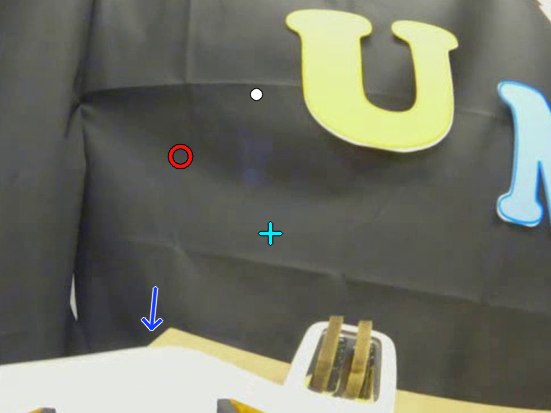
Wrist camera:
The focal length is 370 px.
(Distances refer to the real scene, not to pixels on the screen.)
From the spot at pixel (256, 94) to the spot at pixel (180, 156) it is 20 cm.
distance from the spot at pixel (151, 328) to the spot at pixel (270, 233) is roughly 36 cm
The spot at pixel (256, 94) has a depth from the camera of 62 cm.
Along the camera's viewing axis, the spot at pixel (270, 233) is 63 cm out.
